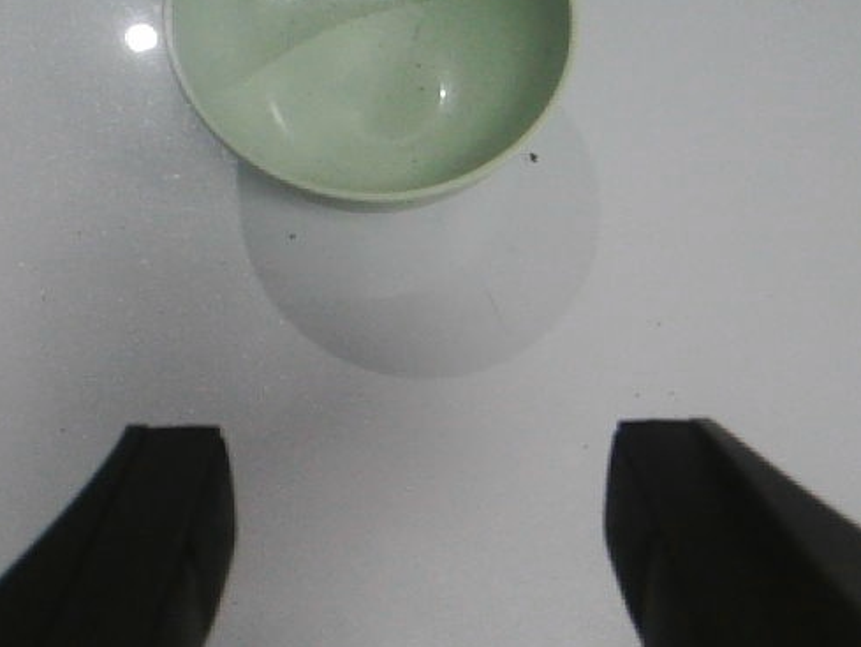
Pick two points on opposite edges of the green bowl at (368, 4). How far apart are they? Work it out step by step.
Actual span ≈ 13.2 cm
Opposite edges: (168, 26), (569, 26)
Span in the image = 569 - 168 = 401 px
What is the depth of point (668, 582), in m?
0.088
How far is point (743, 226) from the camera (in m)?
0.338
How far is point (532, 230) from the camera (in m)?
0.331
